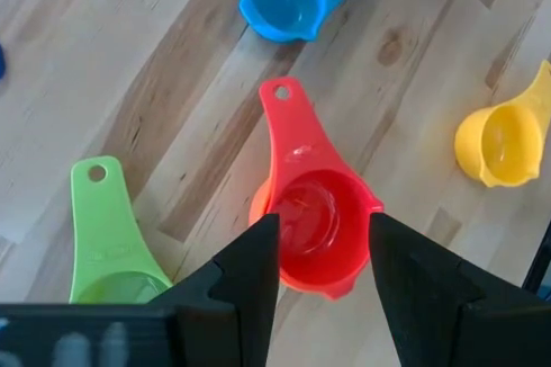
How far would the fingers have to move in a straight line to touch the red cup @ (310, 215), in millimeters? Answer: 164 mm.
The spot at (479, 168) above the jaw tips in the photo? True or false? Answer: True.
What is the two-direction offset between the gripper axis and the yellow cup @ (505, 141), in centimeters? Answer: Right: 18.6 cm, down: 3.7 cm.
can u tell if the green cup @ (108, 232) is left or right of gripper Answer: Left.
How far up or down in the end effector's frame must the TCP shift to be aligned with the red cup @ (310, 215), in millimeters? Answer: Down: 71 mm.
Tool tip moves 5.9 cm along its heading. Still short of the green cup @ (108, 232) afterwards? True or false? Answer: True.
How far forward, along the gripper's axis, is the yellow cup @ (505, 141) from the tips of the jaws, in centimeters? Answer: 23.2 cm.
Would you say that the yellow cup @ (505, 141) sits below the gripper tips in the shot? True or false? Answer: False.
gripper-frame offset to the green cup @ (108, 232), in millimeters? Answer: Left: 124 mm, down: 56 mm, forward: 95 mm.
